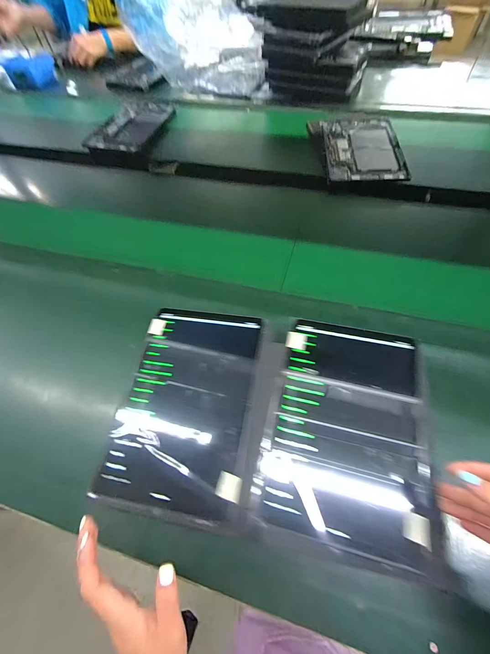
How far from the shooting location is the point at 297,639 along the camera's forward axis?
37.0 centimetres

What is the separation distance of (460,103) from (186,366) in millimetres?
1140

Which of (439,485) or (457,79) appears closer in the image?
(439,485)

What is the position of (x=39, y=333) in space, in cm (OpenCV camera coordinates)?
(-50.2, 1.5, 70.4)

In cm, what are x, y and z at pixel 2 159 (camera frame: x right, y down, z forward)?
(-107.8, -74.4, 128.3)

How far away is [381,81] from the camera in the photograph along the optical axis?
104.9 centimetres

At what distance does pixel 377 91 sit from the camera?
1.05m

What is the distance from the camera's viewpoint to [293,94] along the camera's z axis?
2.778 feet

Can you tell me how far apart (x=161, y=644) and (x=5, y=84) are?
1.69 metres

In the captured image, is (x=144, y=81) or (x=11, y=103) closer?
(x=144, y=81)

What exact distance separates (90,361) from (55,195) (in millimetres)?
1170

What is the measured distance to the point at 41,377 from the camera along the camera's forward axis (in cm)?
71.8

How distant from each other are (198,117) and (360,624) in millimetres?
1130

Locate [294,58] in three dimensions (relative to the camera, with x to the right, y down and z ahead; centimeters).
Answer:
(13.2, -72.2, 77.9)

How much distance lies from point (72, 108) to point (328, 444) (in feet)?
5.11

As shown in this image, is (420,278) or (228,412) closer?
(228,412)

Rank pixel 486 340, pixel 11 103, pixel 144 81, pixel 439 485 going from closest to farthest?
pixel 439 485 → pixel 486 340 → pixel 144 81 → pixel 11 103

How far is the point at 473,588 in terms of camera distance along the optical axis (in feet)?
0.98

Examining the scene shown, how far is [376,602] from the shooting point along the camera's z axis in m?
0.28

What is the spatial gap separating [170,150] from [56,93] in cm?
64.5

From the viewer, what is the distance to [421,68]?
1.00 m

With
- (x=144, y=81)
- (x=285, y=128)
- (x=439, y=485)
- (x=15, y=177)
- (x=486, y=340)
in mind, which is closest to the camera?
(x=439, y=485)

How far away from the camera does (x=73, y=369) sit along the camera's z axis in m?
0.77
